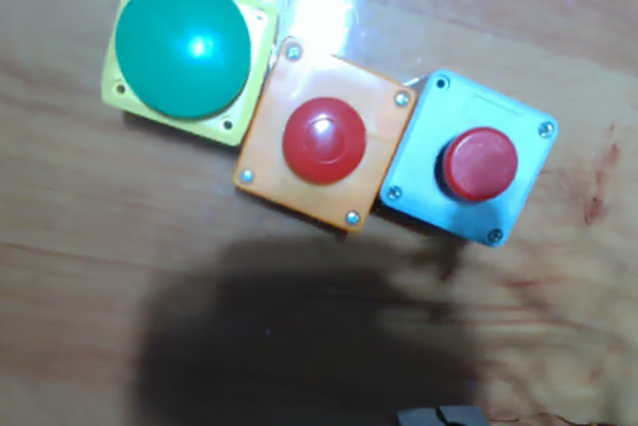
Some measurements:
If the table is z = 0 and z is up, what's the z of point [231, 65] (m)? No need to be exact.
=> 0.09
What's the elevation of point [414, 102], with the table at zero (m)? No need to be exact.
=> 0.06
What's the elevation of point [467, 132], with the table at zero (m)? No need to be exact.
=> 0.09
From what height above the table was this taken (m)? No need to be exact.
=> 0.42
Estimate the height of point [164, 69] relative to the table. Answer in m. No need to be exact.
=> 0.09
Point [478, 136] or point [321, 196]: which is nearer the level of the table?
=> point [321, 196]
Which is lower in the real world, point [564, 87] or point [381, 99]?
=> point [564, 87]
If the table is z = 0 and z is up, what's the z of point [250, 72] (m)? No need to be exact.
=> 0.08
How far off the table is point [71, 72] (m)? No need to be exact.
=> 0.00
